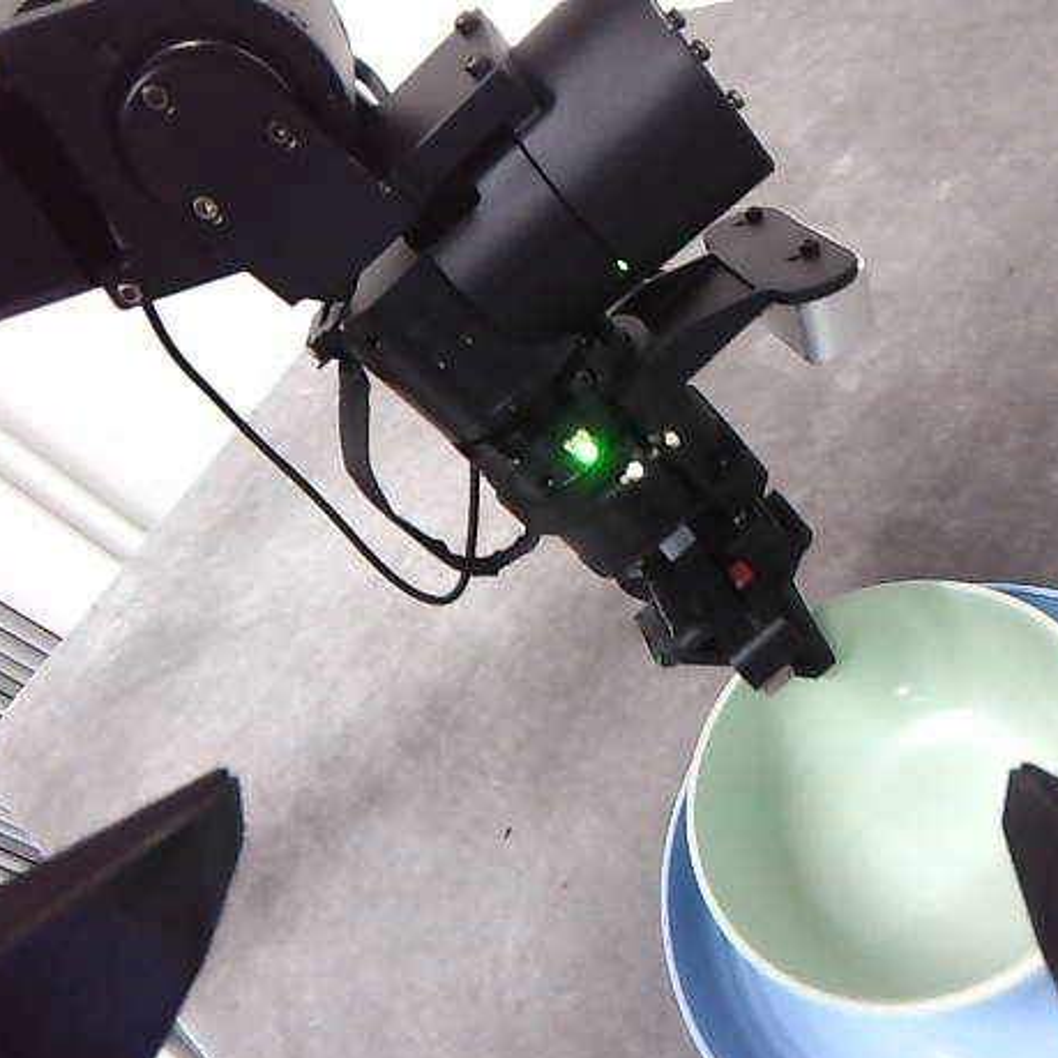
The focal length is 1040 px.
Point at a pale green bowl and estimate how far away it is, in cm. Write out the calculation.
Pixel: (851, 865)
Edges: (788, 986), (1015, 601)
Size in the image = √((1015 − 788)² + (986 − 601)²) = 447 px
Actual size ≈ 13.3 cm
Depth = focal length × actual size / size in the image = 1040 × 13.3 / 447 = 30.9 cm
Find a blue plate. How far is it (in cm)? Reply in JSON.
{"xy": [775, 1047], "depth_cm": 33.4}
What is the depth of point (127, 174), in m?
0.226
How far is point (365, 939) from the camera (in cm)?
46.2
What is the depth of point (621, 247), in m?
0.250
